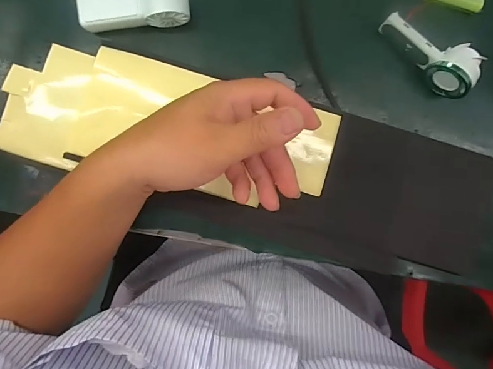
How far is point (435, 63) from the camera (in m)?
0.295
